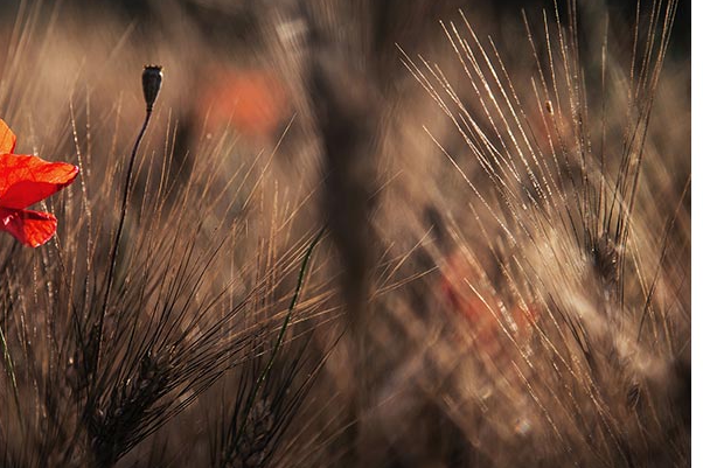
> How far apart are the green flower stem at pixel (116, 242) and pixel (271, 111) in real space, point to point?
80 mm
> Tell me the distance from the viewpoint to pixel (297, 279).
532 mm
> Guess how far pixel (617, 314) is from the lens.
522 mm
